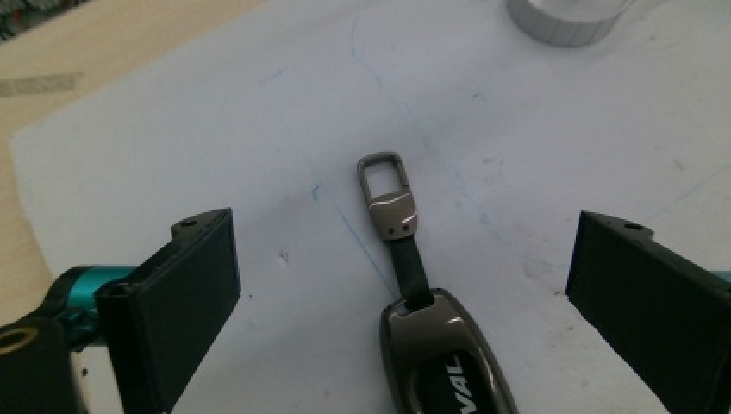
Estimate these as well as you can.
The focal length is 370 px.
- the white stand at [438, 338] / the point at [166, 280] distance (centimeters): Not found
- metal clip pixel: [388, 194]
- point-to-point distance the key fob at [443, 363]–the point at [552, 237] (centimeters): 7
